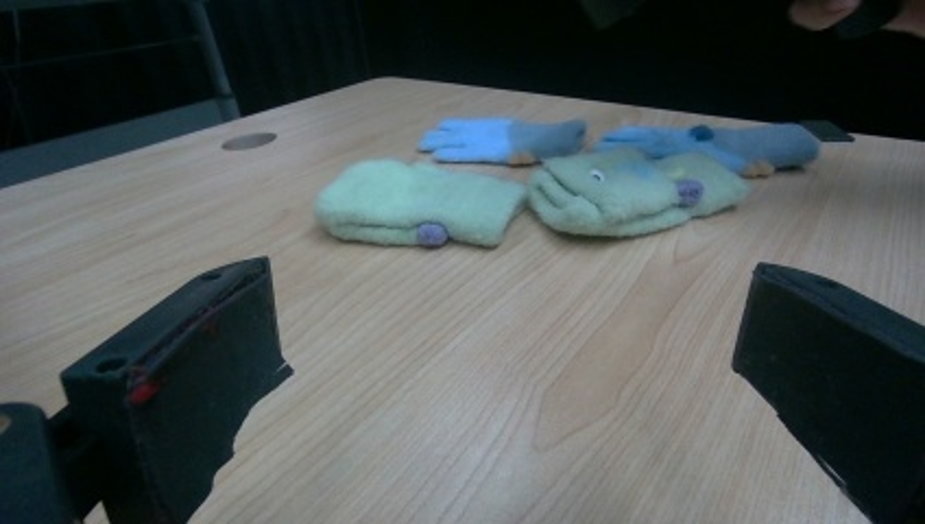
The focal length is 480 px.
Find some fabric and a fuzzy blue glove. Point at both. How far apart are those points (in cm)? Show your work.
Fabric: pixel (393, 201), depth ≈ 26.5 cm
Fuzzy blue glove: pixel (491, 140), depth ≈ 36.6 cm
Offset across the image ≈ 8.6 cm
Depth offset = 36.6 - 26.5 = 10.1 cm
Straight-line distance = sqrt(offset across the image^2 + depth offset^2) = sqrt(8.6^2 + 10.1^2) = 13.3 cm
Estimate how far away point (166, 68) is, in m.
1.510
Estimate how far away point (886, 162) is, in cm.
30.9
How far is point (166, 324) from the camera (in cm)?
6.6
